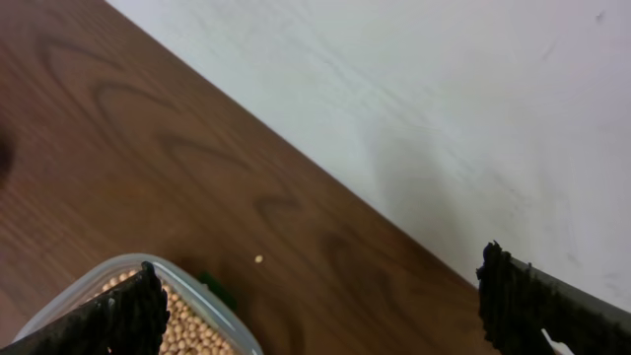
**So how far away from us is the spot at pixel (445,47) in this picture? I need it in inches. Return JSON.**
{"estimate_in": 9.8}

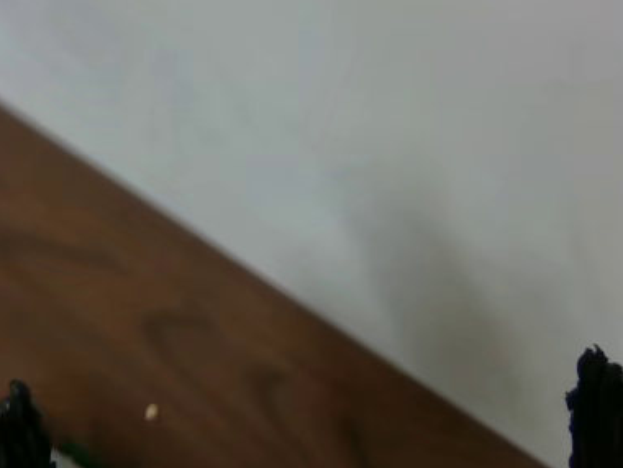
**So how far away from us is the spot at pixel (40,454) in this picture? I need it in inches. Return JSON.**
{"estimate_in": 3.7}

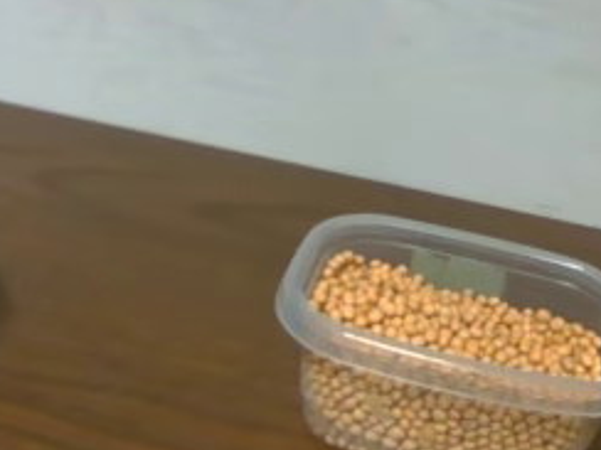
**So how far away from us is the spot at pixel (112,394) in this picture? I need it in inches. Return JSON.**
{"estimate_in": 14.7}

